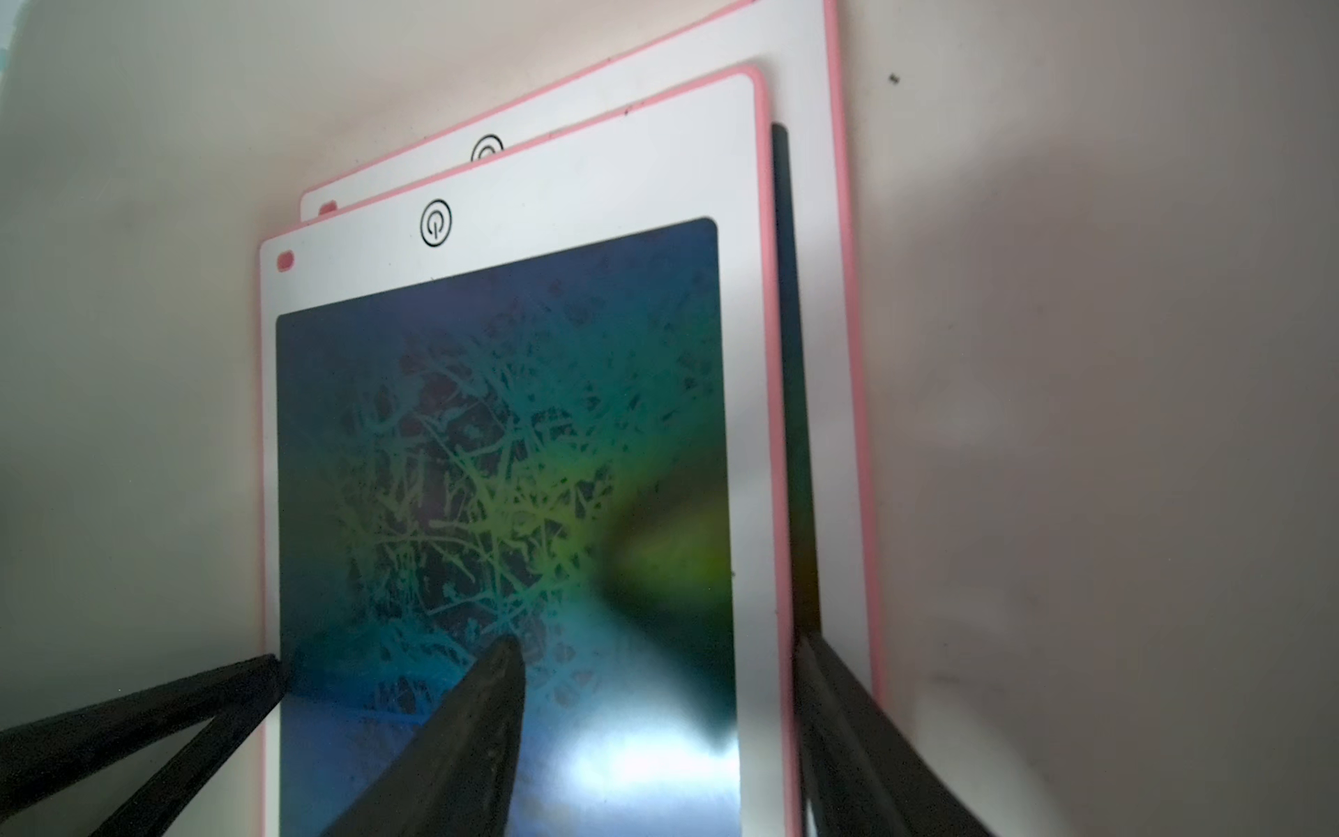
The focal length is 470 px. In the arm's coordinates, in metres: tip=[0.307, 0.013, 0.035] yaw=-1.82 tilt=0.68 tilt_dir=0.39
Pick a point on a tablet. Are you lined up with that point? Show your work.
Tablet: at (523, 344)
Spot straight below the gripper: (681, 653)
Offset right in the image ≈ -0.042 m
Offset up in the image ≈ 0.067 m
Image right, in the arm's axes = (cos(yaw), sin(yaw)) = (cos(-1.82), sin(-1.82)) = (-0.247, -0.969)
Image up, in the arm's axes = (-sin(yaw), cos(yaw)) = (0.969, -0.247)
Move = offset right × image right + offset up × image up = -0.042 × (-0.247, -0.969) + 0.067 × (0.969, -0.247) = (0.075, 0.024) m
New position = tip + move = (0.307, 0.013) + (0.075, 0.024) = (0.382, 0.037) m
Distance to move = √(0.075² + 0.024²) = 0.079 m
Lined up (within 0.02 m)? 0.079 ≥ 0.02, so no
